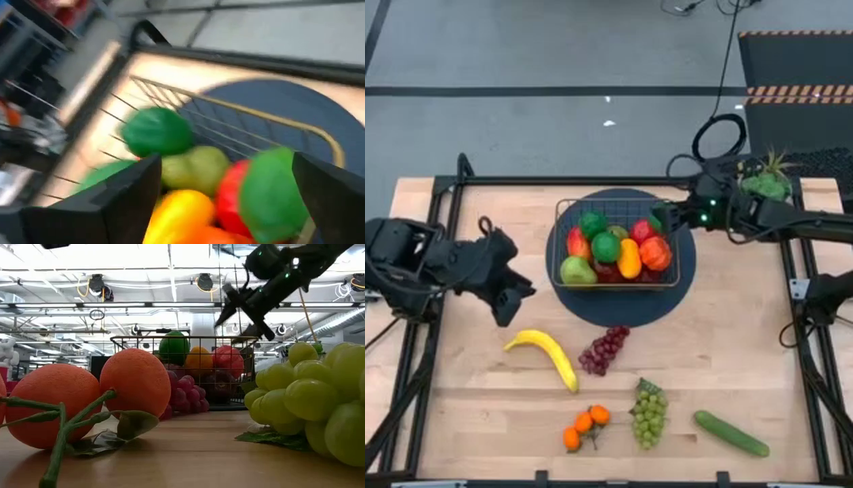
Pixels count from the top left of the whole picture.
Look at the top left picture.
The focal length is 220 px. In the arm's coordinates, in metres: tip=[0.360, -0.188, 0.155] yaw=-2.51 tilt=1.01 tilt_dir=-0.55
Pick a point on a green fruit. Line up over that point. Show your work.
Green fruit: at (276, 195)
Where the gripper would land: (262, 186)
Gap right in the image ~ 0.008 m
Gap up in the image ~ -0.007 m
Image right, in the arm's axes = (cos(yaw), sin(yaw)) = (cos(-2.51), sin(-2.51)) = (-0.807, -0.590)
Image up, in the arm's axes = (-sin(yaw), cos(yaw)) = (0.590, -0.807)
Move = gap right * image right + gap up * image up = 0.008 * (-0.807, -0.590) + (-0.007) * (0.590, -0.807) = (-0.011, 0.001) m
Target = tip + move = (0.360, -0.188) + (-0.011, 0.001) = (0.349, -0.187) m
Length of the move = sqrt((-0.011)**2 + 0.001**2) = 0.011 m
Lined up already (within 0.02 m)? 0.011 < 0.02, so yes
